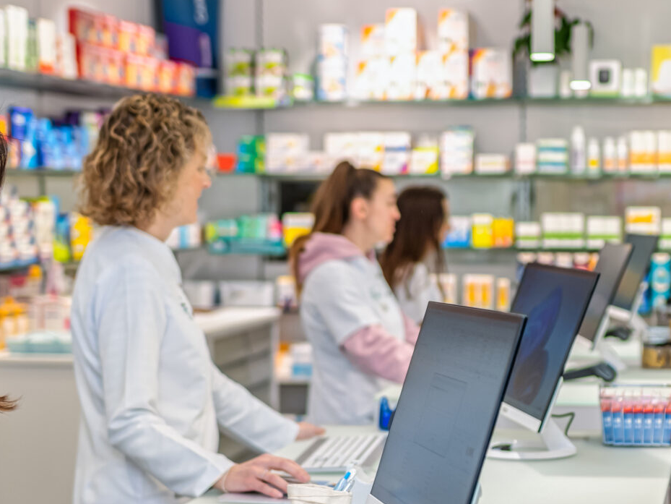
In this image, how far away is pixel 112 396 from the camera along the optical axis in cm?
327

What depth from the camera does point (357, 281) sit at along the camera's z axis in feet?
15.5

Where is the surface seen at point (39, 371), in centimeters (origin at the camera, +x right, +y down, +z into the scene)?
(-110, 44, 552)

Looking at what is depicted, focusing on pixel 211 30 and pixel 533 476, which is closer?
pixel 533 476

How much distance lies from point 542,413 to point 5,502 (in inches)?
116

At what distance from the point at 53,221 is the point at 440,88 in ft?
7.58

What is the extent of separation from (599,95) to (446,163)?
85 cm

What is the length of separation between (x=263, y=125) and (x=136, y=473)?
500cm

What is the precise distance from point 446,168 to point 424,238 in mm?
1891

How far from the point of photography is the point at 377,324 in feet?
15.1

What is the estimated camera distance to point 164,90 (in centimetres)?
726

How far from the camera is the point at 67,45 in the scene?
6271 millimetres

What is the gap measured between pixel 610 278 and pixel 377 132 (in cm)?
227

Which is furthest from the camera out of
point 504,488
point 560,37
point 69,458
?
point 560,37

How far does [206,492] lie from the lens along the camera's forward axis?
10.1ft

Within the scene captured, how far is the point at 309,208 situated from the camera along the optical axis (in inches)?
314

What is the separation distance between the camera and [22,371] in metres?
5.55

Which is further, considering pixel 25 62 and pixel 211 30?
pixel 211 30

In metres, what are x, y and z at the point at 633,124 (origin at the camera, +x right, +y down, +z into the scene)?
(1.55, -0.66, 7.73)

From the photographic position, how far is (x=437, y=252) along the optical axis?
6182 mm

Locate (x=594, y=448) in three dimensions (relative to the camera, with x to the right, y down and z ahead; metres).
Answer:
(0.65, 0.49, 3.67)

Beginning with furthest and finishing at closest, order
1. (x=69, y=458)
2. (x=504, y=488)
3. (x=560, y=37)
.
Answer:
(x=560, y=37) → (x=69, y=458) → (x=504, y=488)
